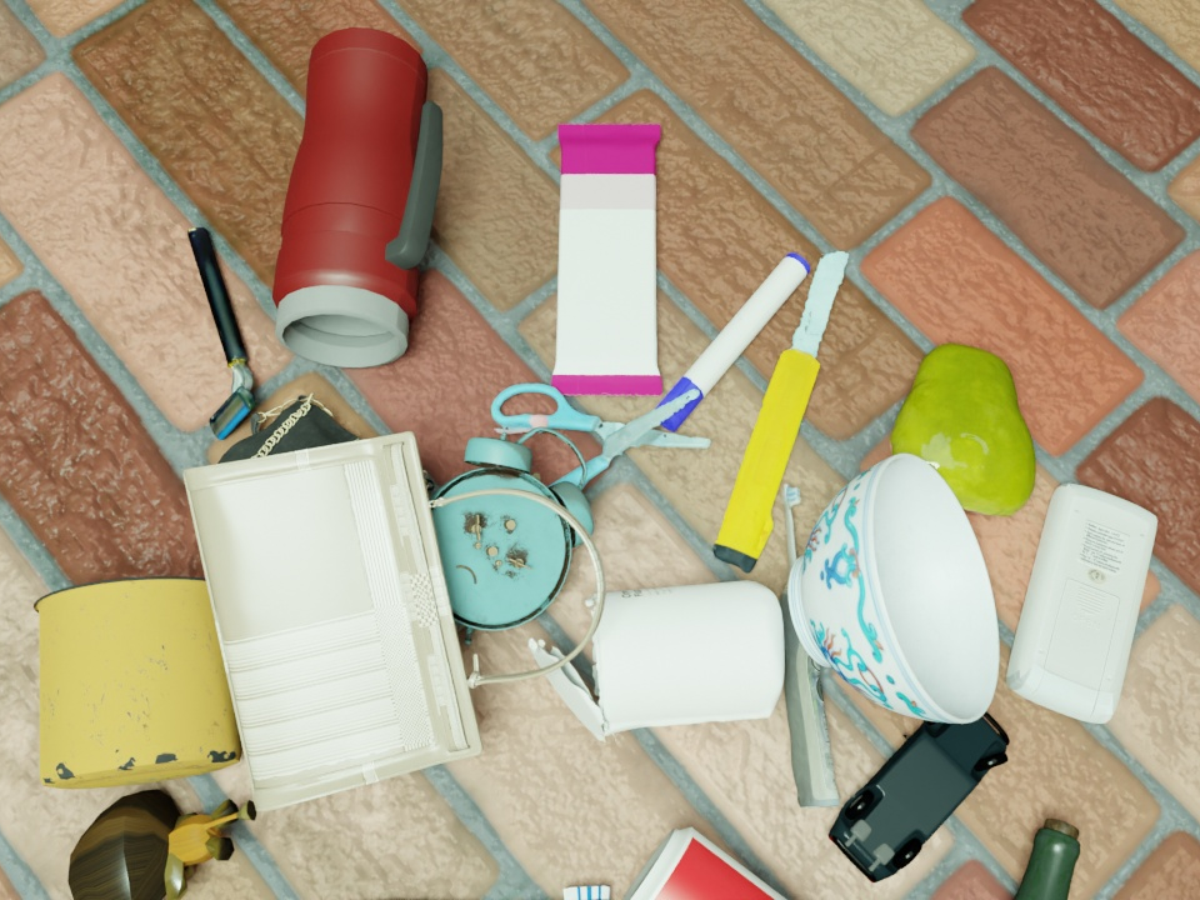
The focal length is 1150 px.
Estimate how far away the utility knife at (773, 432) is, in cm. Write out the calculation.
Edge pixels: (834, 251), (734, 566)
True span across the line of sight ≈ 20.3 cm
Span in pixels = √((834 − 734)² + (566 − 251)²) = 330 px
Depth = focal length × true span / span in pixels = 1150 × 20.3 / 330 = 70.7 cm
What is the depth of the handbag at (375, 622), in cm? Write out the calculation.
Edge pixels: (327, 446), (396, 777)
True span across the line of sight ≈ 17.1 cm
Span in pixels = √((396 − 327)² + (777 − 446)²) = 338 px
Depth = focal length × true span / span in pixels = 1150 × 17.1 / 338 = 58.2 cm
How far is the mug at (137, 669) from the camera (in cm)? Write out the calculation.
Edge pixels: (135, 578), (135, 785)
True span across the line of sight ≈ 10.9 cm
Span in pixels = 785 − 578 = 207 px
Depth = focal length × true span / span in pixels = 1150 × 10.9 / 207 = 60.6 cm
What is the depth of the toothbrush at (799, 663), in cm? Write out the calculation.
Edge pixels: (783, 486), (824, 807)
True span across the line of sight ≈ 18.5 cm
Span in pixels = √((824 − 783)² + (807 − 486)²) = 324 px
Depth = focal length × true span / span in pixels = 1150 × 18.5 / 324 = 65.7 cm
